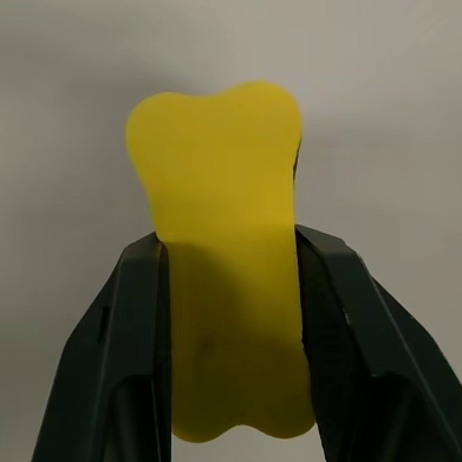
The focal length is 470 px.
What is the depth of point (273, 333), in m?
0.085
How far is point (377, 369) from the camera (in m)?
0.061
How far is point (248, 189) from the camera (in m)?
0.089
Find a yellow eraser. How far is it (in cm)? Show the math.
Pixel: (214, 157)
Edges: (212, 95), (226, 429)
Apparent size = √((226 − 212)² + (429 − 95)²) = 334 px
Physical size ≈ 6.3 cm
Distance from the camera = focal length × physical size / apparent size = 470 × 6.3 / 334 = 8.9 cm
